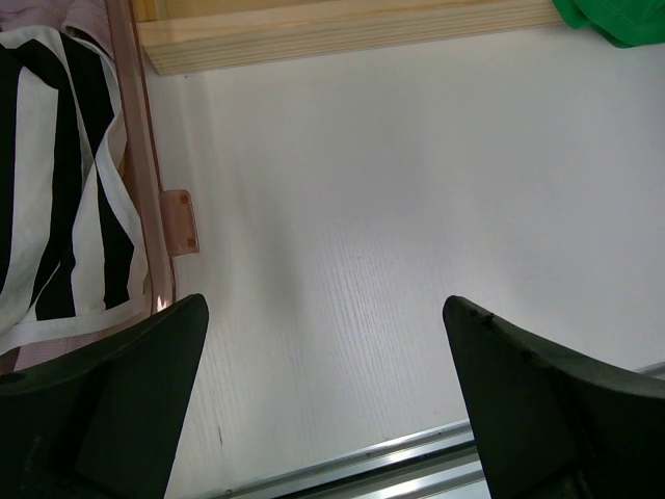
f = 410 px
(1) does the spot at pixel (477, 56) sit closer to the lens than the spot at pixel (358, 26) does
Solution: no
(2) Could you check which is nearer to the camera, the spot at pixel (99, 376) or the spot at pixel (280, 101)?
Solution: the spot at pixel (99, 376)
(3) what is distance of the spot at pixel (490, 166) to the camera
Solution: 370 mm
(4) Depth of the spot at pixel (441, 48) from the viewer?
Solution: 366 mm
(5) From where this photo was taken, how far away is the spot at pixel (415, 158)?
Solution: 360 mm
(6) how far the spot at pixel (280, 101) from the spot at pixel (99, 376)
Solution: 306 mm
